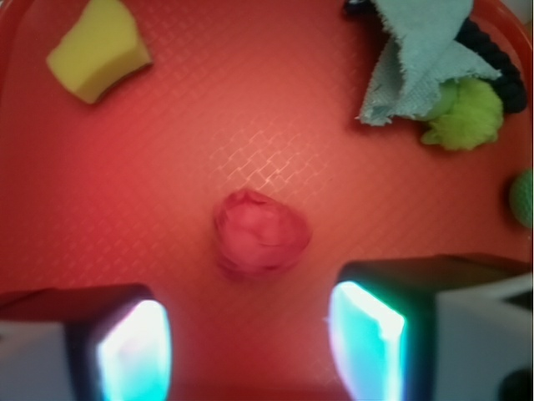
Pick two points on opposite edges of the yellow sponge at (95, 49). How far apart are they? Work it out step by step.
True size ≈ 3.6 cm
Edge pixels: (76, 22), (117, 79)
Apparent size = sqrt((117 - 76)^2 + (79 - 22)^2) = 70 px
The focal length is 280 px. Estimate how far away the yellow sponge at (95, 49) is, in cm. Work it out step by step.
Distance from the camera = focal length * true size / apparent size = 280 * 3.6 / 70 = 14.4 cm
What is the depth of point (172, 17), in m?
0.17
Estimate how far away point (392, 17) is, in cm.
13.5
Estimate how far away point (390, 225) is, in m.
0.17
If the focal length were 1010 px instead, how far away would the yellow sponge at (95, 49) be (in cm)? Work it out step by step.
Distance from the camera = focal length * true size / apparent size = 1010 * 3.6 / 70 = 51.9 cm
